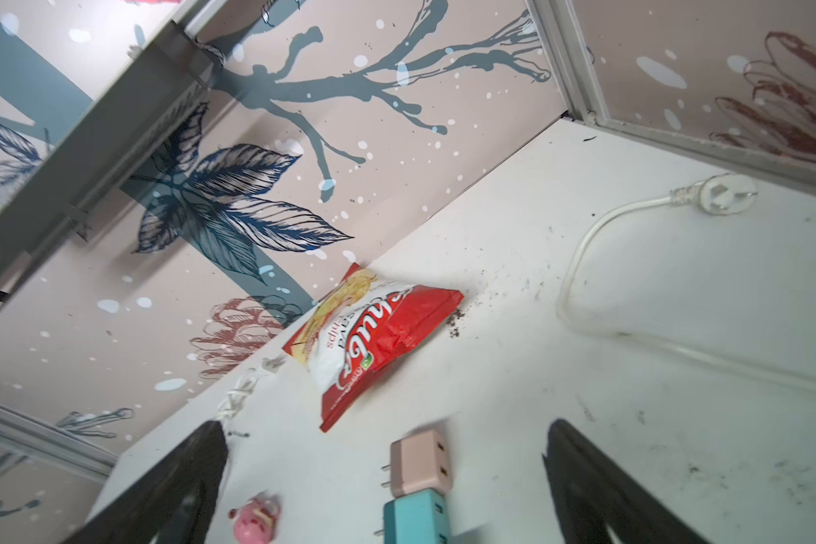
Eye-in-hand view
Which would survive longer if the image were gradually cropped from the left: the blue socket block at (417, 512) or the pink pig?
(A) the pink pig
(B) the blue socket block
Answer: B
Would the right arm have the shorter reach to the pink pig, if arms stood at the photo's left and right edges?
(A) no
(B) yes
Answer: A
